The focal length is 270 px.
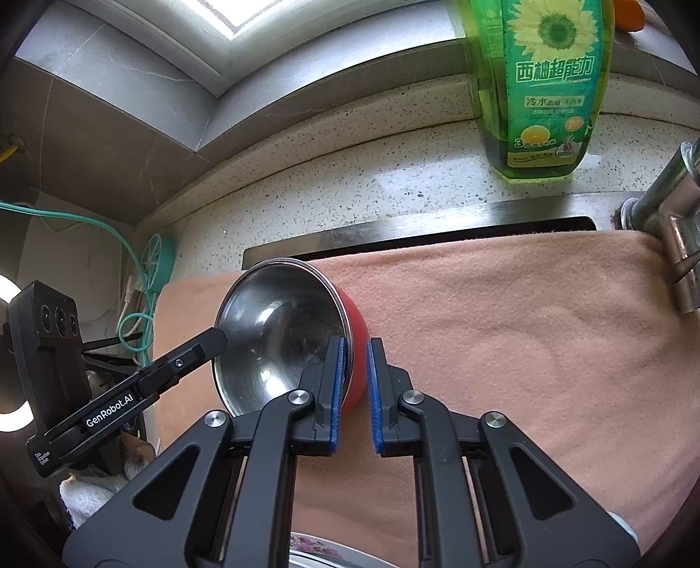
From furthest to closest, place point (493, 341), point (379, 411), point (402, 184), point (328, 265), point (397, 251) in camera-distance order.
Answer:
point (402, 184)
point (328, 265)
point (397, 251)
point (493, 341)
point (379, 411)

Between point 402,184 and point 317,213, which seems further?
point 317,213

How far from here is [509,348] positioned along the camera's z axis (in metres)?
0.134

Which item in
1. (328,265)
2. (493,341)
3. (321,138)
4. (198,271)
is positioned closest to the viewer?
(493,341)

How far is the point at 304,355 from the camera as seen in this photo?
0.550 ft

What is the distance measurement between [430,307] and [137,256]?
596mm

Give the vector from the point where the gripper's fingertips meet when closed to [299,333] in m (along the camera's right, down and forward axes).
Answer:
(-0.035, 0.001, 0.042)

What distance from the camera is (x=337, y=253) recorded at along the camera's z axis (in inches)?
9.31

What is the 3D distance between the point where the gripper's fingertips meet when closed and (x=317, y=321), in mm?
44

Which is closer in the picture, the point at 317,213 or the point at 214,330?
the point at 214,330

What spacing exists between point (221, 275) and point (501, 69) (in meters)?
0.295

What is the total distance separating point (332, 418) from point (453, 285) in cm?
11.7

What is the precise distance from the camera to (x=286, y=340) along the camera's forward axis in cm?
17.3

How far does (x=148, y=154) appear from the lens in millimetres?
253

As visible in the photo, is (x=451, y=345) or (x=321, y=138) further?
(x=321, y=138)

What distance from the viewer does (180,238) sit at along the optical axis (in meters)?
0.401

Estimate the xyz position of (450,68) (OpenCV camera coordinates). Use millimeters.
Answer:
(82, -171, 162)

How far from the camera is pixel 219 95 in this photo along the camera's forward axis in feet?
0.945

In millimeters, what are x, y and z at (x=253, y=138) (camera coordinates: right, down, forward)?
(-110, -154, 260)

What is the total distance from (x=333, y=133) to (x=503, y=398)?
26.5cm

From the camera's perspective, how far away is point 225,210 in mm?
345

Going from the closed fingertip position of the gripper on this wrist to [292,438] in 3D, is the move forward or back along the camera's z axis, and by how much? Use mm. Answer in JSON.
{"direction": "back", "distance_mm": 67}

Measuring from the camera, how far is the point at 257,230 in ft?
0.989

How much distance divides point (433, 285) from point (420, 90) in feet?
0.539

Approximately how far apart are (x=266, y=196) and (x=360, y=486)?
31.3cm

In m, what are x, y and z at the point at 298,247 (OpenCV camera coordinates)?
(-0.052, -0.029, 0.259)

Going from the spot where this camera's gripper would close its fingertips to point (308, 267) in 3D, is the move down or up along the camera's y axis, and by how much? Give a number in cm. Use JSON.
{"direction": "up", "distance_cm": 4.1}
